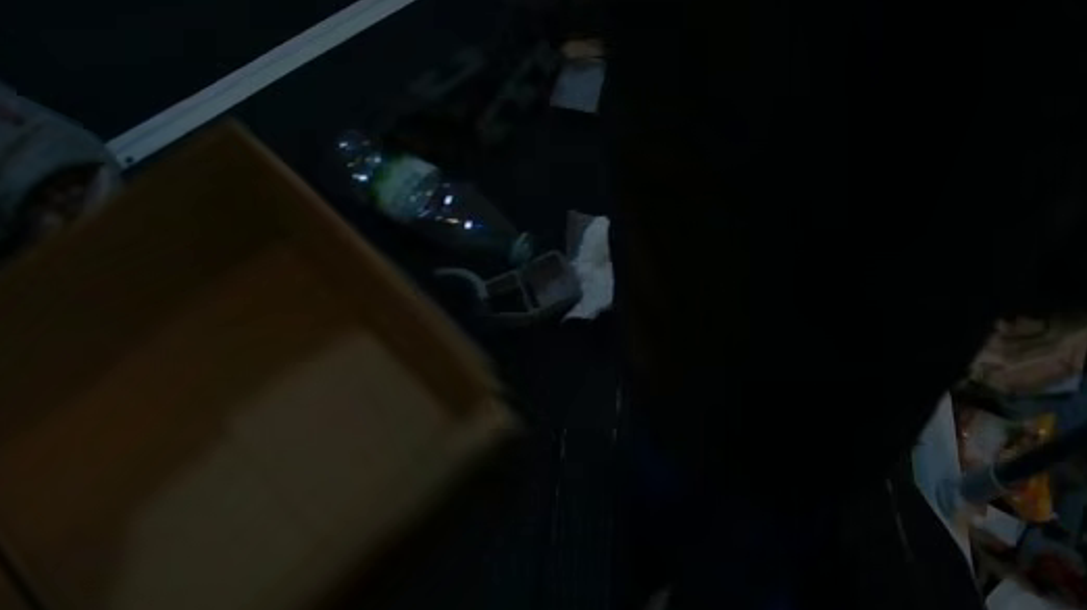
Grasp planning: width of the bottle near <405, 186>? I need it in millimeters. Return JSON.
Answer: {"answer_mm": 47}
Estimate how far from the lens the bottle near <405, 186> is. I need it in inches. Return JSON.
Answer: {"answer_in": 27.9}
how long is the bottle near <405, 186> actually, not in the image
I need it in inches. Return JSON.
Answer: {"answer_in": 7.5}
